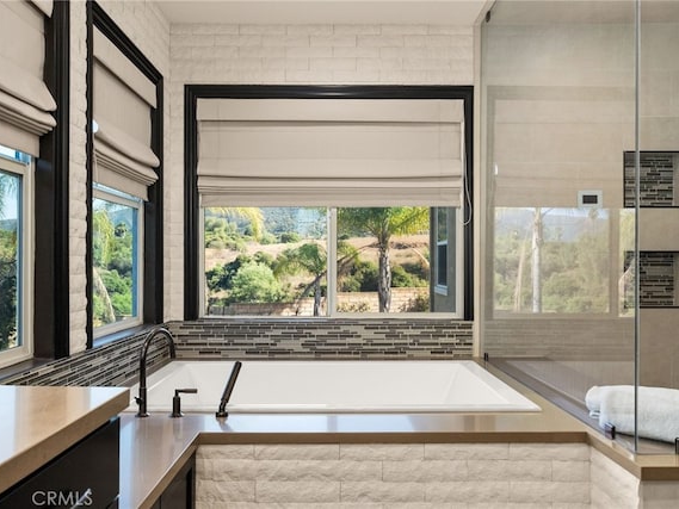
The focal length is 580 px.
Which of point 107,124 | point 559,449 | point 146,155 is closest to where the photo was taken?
point 559,449

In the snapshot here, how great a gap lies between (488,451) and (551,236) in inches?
38.8

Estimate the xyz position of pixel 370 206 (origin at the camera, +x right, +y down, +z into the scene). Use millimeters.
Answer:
(184, -284, 3470)

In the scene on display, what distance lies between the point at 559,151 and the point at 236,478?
182cm

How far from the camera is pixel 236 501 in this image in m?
2.04

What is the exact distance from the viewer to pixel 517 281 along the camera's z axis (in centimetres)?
286

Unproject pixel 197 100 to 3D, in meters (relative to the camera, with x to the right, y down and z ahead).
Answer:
(-0.84, -0.91, 3.45)

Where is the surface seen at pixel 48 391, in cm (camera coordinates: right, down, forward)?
(-48, 22, 95)

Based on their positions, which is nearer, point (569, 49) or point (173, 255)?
point (569, 49)

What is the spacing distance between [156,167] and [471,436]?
2.21 metres

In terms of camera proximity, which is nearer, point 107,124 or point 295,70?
point 107,124

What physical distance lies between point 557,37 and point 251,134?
175 centimetres

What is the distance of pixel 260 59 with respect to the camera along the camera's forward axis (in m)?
3.43

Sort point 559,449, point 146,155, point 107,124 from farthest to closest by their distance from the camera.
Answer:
point 146,155 > point 107,124 > point 559,449

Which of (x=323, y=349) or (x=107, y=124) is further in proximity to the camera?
(x=323, y=349)

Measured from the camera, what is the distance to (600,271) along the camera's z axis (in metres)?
2.24

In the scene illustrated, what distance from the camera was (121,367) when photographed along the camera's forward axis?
104 inches

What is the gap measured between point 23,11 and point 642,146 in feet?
7.84

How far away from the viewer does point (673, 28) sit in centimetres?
269

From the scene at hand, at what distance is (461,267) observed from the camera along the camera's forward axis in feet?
11.5

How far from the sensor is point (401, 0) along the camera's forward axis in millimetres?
3129

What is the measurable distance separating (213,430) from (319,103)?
81.9 inches

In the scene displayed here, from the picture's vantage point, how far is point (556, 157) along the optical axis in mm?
2495
